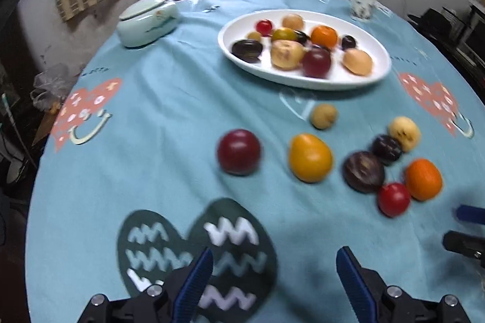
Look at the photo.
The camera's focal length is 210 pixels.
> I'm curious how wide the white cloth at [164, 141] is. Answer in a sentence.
I don't see any white cloth in this image.
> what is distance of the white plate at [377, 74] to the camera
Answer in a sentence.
It's roughly 22.9 centimeters from the lens.
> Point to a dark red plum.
[239, 151]
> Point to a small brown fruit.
[323, 116]
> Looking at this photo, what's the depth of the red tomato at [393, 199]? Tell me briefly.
About 16.0 centimeters from the camera.
